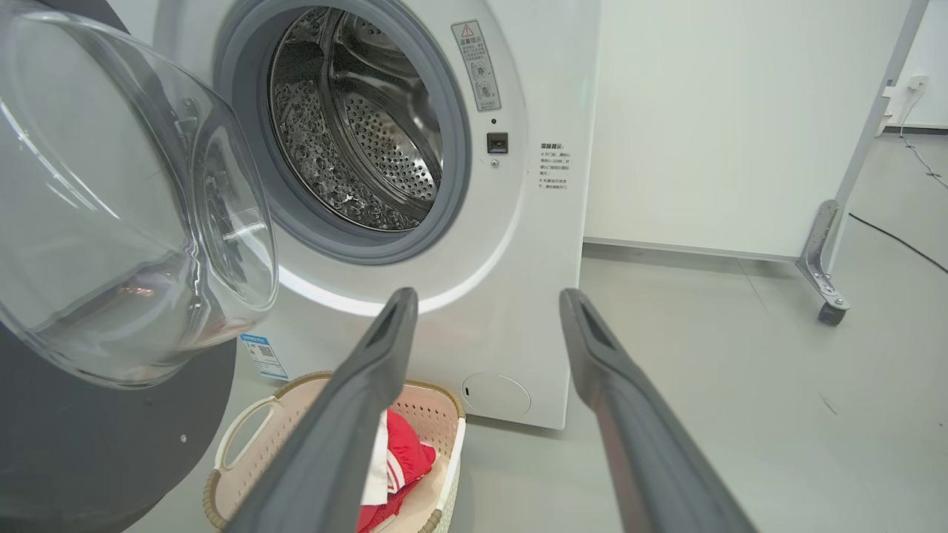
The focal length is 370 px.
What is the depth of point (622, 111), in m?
0.813
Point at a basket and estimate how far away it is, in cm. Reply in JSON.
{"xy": [426, 404], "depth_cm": 51.0}
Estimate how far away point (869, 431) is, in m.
0.546
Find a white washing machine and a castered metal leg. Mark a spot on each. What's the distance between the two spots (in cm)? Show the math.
White washing machine: pixel (412, 102), depth ≈ 70.7 cm
Castered metal leg: pixel (834, 309), depth ≈ 74.1 cm
Gap in the image plane ≈ 97.1 cm
Depth gap = 74.1 − 70.7 = 3.4 cm
Distance = √(gap in the image plane² + depth gap²) = √(97.1² + 3.4²) = 97.2 cm
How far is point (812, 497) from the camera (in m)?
0.473
